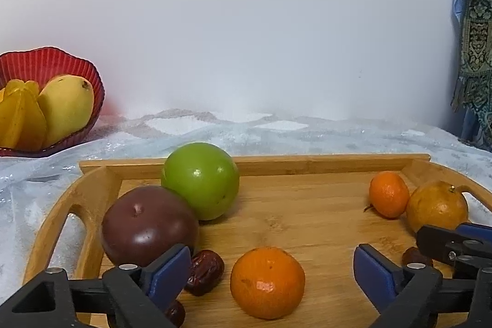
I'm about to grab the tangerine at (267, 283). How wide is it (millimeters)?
42 millimeters.
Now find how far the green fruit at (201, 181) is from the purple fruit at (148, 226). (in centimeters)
5.8 centimeters.
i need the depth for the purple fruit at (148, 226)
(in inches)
7.5 inches.
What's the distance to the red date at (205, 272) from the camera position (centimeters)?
19.5 centimeters.
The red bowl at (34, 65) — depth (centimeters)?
42.4 centimeters.
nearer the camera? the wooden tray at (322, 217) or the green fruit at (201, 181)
The green fruit.
